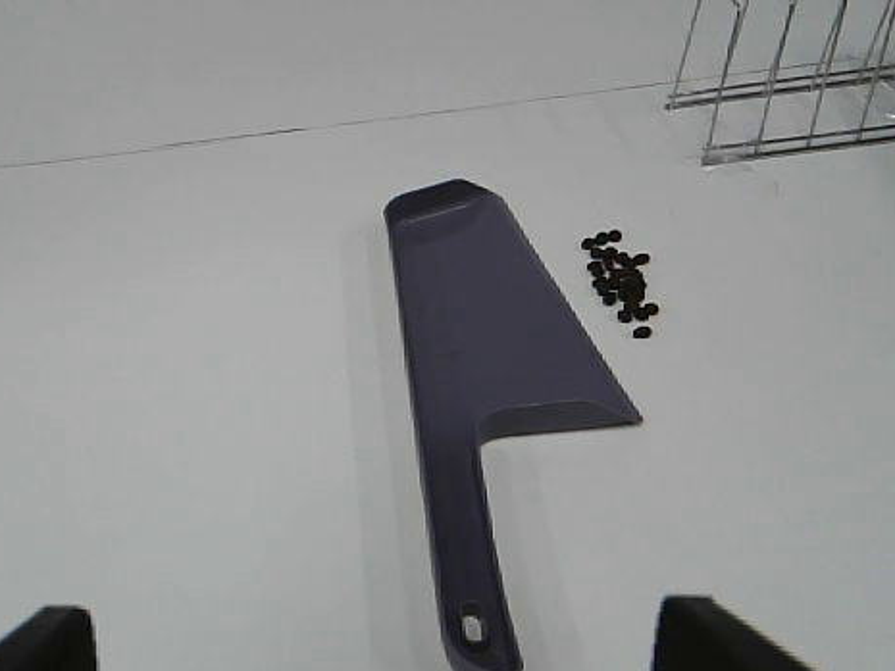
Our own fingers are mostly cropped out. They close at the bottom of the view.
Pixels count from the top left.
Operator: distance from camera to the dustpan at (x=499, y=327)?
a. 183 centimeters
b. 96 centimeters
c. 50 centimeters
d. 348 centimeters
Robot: c. 50 centimeters
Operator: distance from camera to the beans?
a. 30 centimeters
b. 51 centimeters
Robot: b. 51 centimeters
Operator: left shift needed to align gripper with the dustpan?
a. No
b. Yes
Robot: a. No
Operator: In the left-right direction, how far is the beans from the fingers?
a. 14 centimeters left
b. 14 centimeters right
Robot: b. 14 centimeters right
